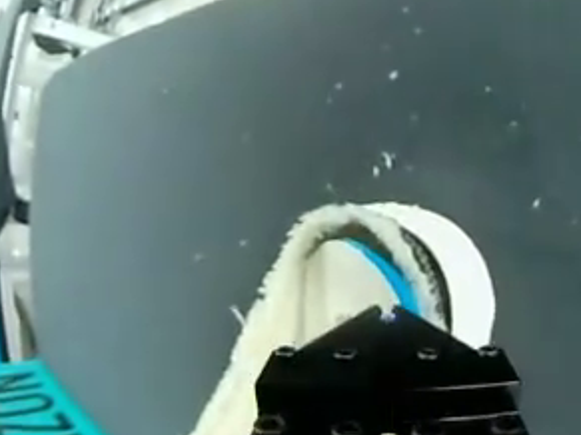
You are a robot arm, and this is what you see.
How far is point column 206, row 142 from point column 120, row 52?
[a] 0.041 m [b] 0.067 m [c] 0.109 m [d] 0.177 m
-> [d]
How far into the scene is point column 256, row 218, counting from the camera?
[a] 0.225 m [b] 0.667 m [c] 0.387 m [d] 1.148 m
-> [a]
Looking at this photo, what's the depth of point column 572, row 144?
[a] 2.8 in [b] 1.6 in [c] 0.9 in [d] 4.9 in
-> [d]
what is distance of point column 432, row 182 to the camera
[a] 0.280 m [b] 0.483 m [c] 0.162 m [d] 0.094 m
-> [c]
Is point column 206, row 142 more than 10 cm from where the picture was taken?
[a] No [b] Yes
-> [b]
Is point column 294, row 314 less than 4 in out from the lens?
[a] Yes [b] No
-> [b]
